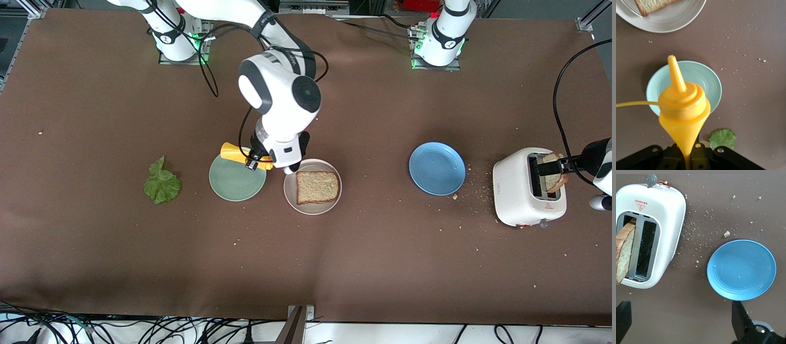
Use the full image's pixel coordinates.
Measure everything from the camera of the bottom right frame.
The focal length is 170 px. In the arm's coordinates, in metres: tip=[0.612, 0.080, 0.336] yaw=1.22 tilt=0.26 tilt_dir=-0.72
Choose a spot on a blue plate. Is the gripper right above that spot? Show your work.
Blue plate: at (741, 270)
Spot straight below the gripper: (700, 222)
Error right in the image ≈ 0.122 m
Error up in the image ≈ -0.143 m
Image right, in the arm's axes = (cos(yaw), sin(yaw)) = (cos(1.22), sin(1.22)) = (0.344, 0.939)
Image up, in the arm's axes = (-sin(yaw), cos(yaw)) = (-0.939, 0.344)
Move = error right × image right + error up × image up = 0.122 × (0.344, 0.939) + (-0.143) × (-0.939, 0.344) = (0.176, 0.065) m
Goal = tip + move = (0.612, 0.080) + (0.176, 0.065) = (0.788, 0.145) m
Length of the move = √(0.176² + 0.065²) = 0.188 m
Lined up (within 0.02 m)? 0.188 ≥ 0.02, so no
